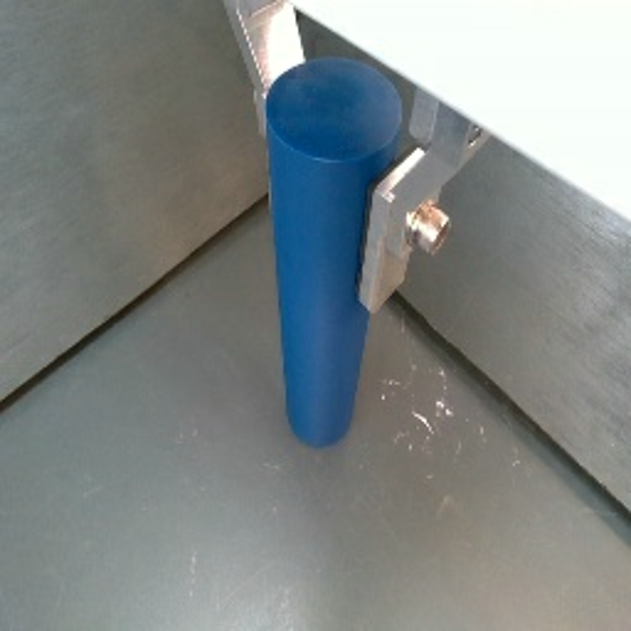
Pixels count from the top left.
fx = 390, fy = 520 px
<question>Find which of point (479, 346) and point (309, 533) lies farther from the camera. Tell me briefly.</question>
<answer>I think point (479, 346).</answer>
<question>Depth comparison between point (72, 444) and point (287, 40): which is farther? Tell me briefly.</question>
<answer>Point (72, 444) is farther.</answer>
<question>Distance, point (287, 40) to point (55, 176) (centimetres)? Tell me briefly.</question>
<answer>I'd say 18.1 cm.</answer>
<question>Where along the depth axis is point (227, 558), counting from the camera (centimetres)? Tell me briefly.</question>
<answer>It's 19.7 cm away.</answer>
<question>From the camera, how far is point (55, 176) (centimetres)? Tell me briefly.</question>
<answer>Around 23.5 cm.</answer>
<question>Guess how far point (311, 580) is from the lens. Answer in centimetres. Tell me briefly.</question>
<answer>Point (311, 580) sits about 19.2 cm away.</answer>
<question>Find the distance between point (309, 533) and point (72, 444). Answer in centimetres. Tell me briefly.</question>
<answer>It's about 14.4 cm.</answer>
